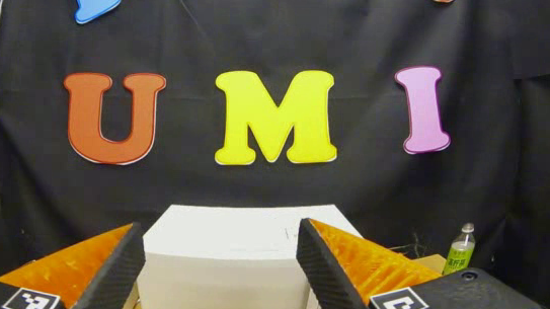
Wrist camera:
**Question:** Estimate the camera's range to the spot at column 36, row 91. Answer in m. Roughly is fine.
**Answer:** 0.78

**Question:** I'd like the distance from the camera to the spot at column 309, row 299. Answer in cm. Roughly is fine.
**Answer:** 53

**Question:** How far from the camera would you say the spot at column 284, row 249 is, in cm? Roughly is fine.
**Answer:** 55

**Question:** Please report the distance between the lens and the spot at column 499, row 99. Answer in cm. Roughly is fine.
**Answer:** 97

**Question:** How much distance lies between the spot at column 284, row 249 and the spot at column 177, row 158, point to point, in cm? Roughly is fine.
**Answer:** 46

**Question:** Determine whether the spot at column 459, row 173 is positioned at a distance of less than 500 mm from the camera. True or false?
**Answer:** False

